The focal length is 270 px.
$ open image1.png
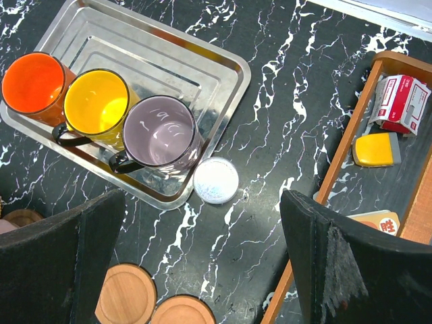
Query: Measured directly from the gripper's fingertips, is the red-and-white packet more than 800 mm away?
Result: No
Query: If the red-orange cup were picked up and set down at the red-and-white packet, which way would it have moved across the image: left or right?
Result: right
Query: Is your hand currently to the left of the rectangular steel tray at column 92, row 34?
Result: No
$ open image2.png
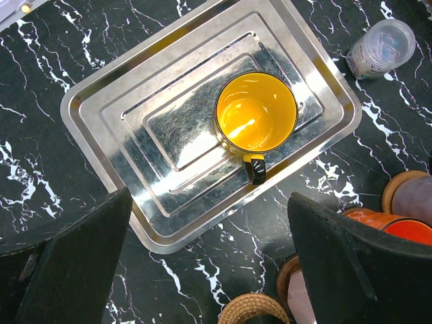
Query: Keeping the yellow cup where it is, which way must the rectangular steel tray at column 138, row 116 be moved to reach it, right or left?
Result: right
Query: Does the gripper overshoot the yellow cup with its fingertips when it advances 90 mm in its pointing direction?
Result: No
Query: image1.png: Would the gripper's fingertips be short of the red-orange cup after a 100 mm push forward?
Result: Yes
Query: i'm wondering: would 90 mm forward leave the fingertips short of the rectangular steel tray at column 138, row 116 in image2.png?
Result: Yes
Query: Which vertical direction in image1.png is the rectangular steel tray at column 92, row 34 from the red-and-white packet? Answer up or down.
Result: up
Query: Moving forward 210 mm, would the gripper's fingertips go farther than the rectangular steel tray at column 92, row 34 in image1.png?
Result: No
